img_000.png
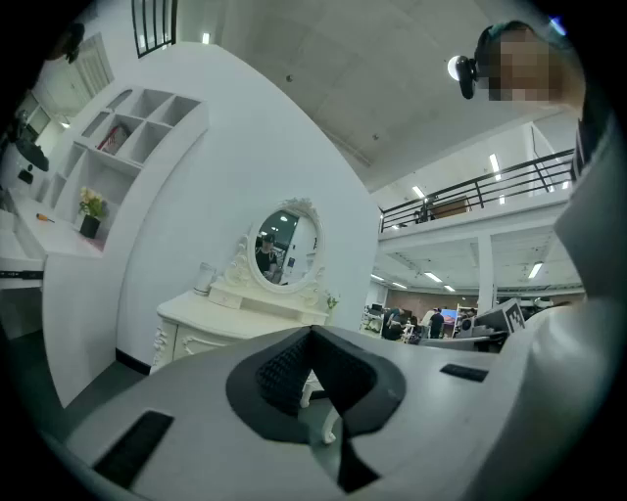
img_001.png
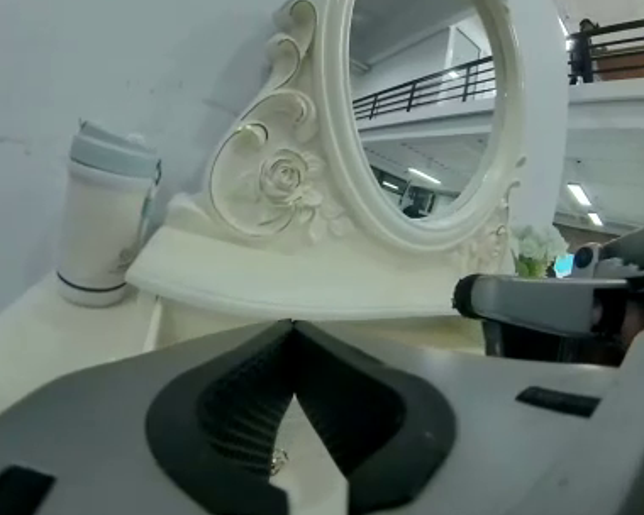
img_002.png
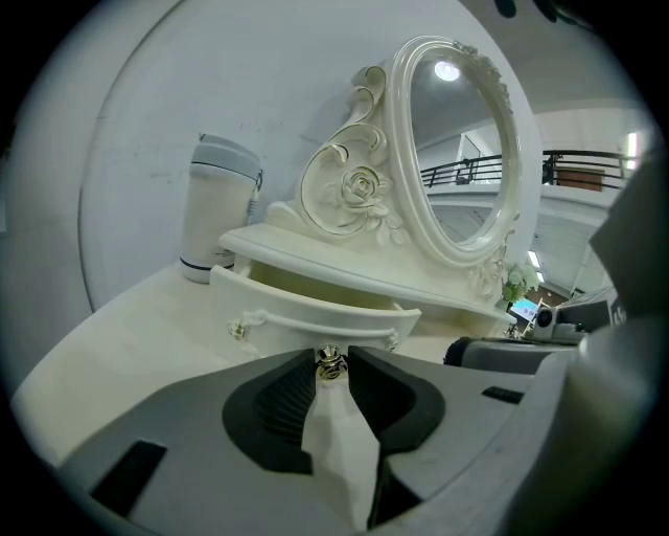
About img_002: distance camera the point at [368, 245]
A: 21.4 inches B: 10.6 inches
B

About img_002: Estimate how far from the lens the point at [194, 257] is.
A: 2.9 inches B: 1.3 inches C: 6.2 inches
C

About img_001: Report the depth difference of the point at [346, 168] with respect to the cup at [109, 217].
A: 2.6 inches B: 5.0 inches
B

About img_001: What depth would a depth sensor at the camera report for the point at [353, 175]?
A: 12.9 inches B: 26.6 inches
A

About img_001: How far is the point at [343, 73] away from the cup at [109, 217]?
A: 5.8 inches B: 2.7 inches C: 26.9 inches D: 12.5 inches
D

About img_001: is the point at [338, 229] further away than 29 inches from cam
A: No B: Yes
A

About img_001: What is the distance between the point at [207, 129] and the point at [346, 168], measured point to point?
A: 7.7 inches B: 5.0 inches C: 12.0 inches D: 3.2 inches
A

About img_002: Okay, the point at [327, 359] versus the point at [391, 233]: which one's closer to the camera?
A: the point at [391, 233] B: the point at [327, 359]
B

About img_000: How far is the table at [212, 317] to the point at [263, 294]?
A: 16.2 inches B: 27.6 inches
A

